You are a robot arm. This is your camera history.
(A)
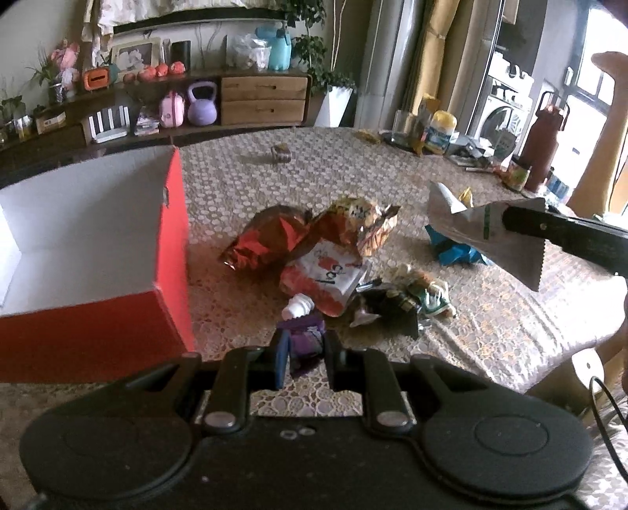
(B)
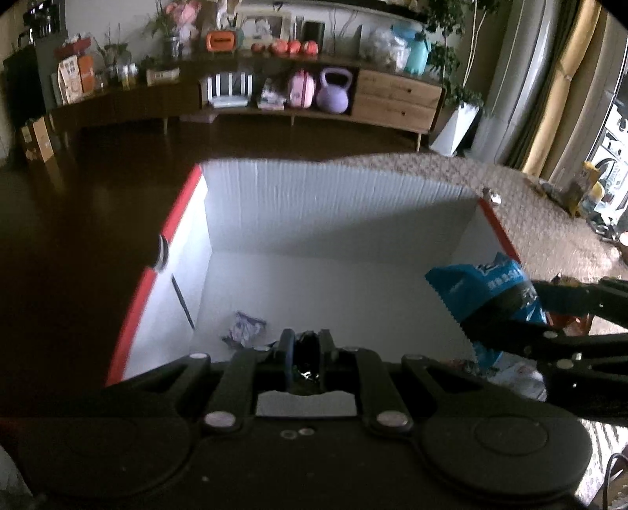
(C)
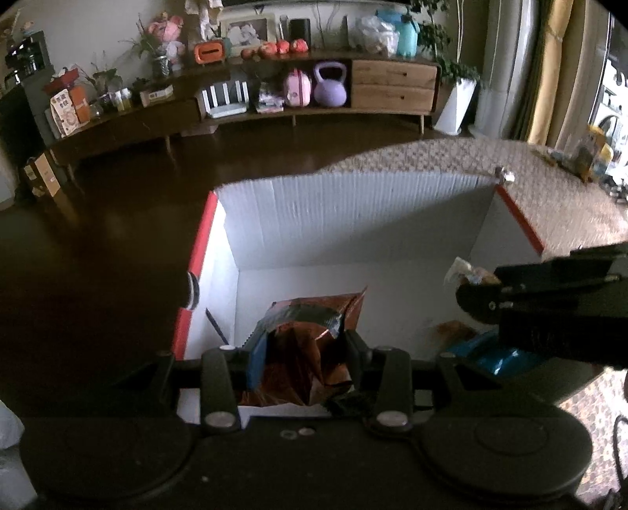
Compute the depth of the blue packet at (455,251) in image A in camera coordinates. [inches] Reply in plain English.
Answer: Estimated at 13.6 in.
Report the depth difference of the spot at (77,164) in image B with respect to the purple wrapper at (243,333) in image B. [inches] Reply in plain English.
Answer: About 41.7 in further away.
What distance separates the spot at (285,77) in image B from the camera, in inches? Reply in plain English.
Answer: Maybe 56.9 in.
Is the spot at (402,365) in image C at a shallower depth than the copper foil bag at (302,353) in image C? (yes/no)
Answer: Yes
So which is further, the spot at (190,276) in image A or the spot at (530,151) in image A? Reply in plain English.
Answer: That's the spot at (530,151) in image A.
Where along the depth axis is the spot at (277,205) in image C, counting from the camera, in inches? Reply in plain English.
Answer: Its depth is about 10.3 in.
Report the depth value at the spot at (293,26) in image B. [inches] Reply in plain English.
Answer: About 51.1 in.
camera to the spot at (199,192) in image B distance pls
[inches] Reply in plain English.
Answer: 9.4 in from the camera.
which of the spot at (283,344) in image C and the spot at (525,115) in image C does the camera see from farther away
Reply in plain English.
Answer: The farther one is the spot at (525,115) in image C.
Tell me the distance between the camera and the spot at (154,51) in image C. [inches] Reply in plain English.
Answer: Roughly 47.4 in.
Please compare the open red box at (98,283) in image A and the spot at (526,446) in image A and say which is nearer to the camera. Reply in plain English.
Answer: The spot at (526,446) in image A sits closer.
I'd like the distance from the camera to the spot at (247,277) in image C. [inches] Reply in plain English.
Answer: Close to 12.4 in.
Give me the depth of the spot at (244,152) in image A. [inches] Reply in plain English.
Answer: About 20.7 in from the camera.
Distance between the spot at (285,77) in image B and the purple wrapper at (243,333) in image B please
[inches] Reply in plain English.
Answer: 65.9 in or so.
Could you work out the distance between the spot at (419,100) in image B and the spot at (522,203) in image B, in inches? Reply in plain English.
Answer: Somewhere around 48.0 in.
